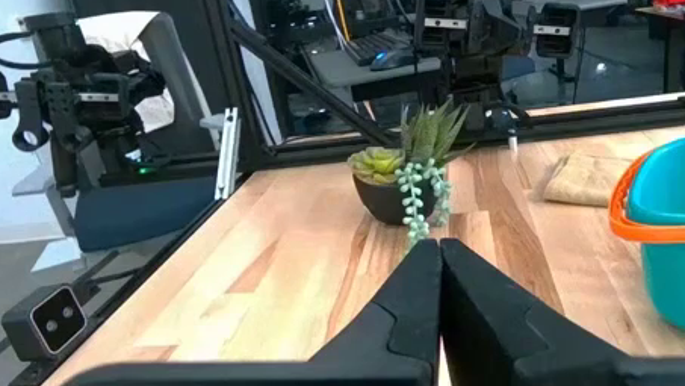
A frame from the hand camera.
(1) Estimate the camera's range to the spot at pixel (250,159). Tell me briefly.
Solution: Approximately 82.2 cm.
(2) Estimate the camera's range to the spot at pixel (294,34). Tell me briefly.
Solution: 402.8 cm, roughly.
(3) Is the spot at pixel (121,326) more distant from the camera than 30 cm? Write 1 for yes and 0 for no.
Solution: 1
